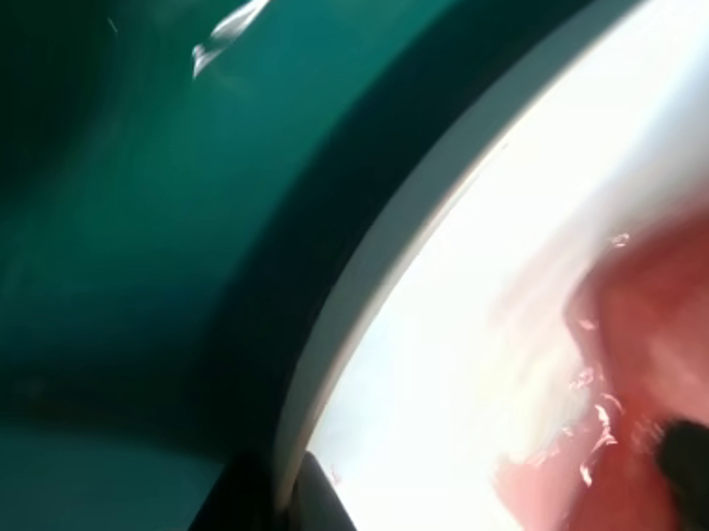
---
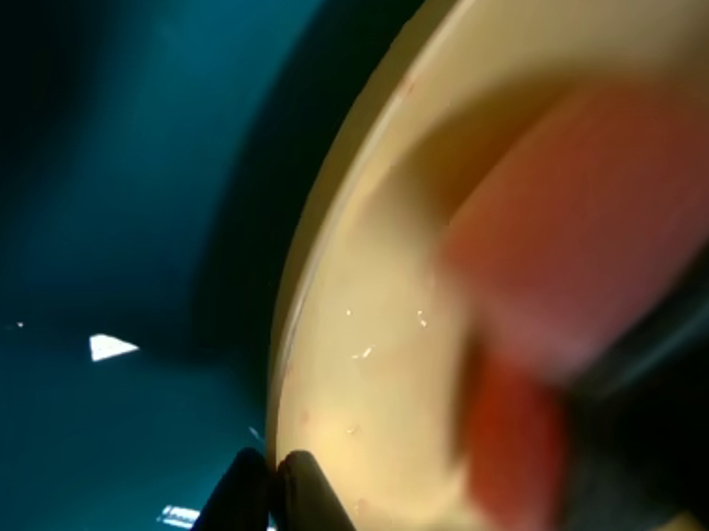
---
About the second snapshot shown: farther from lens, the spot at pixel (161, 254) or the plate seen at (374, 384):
plate seen at (374, 384)
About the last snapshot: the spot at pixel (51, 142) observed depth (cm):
7.3
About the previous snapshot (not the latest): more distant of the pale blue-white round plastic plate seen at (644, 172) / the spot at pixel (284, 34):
pale blue-white round plastic plate seen at (644, 172)
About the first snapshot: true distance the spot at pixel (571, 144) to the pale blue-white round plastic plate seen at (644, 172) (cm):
1.4
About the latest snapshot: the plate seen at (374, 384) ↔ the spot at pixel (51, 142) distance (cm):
7.0
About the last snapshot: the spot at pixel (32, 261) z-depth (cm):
8.0
